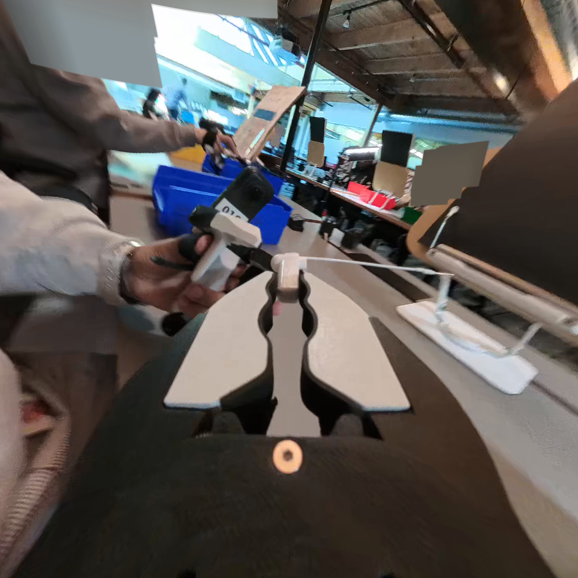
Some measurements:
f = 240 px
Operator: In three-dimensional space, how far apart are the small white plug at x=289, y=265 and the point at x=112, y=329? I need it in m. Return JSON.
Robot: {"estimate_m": 0.35}
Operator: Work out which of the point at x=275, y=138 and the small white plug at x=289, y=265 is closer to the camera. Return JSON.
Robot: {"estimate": "small white plug at x=289, y=265"}
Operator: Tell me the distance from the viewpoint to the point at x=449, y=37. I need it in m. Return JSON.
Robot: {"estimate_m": 3.95}
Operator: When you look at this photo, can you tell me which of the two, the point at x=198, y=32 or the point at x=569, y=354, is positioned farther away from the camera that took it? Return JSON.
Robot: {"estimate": "point at x=198, y=32"}
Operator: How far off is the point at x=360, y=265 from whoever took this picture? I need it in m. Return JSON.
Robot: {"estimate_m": 0.69}
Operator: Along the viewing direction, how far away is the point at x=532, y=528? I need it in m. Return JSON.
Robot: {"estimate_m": 0.22}
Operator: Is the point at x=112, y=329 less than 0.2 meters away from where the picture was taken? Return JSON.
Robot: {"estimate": false}
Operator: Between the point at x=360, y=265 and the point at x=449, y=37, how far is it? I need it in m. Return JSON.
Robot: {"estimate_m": 5.72}
